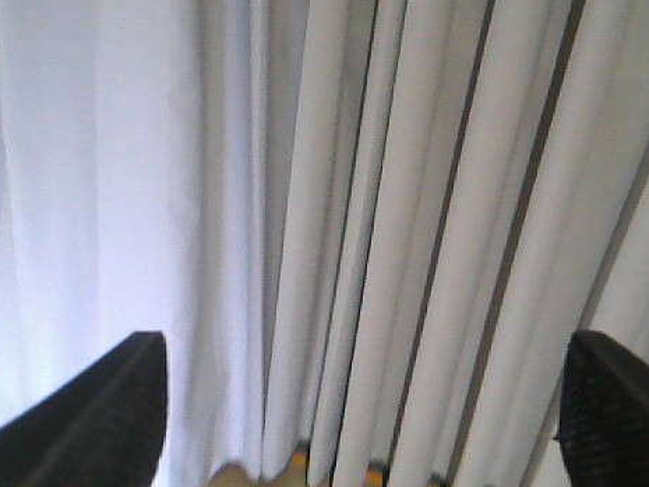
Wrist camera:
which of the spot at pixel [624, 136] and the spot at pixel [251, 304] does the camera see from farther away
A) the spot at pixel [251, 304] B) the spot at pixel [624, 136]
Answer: A
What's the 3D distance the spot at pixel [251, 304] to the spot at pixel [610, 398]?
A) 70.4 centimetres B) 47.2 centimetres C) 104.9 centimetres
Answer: C
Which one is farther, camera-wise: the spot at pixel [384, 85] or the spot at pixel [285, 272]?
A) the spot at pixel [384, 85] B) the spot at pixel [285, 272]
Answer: B
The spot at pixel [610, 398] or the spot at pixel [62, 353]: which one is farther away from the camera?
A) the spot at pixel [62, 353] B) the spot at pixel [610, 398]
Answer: A
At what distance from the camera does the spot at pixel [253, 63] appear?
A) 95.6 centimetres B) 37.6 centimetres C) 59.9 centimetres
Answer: A
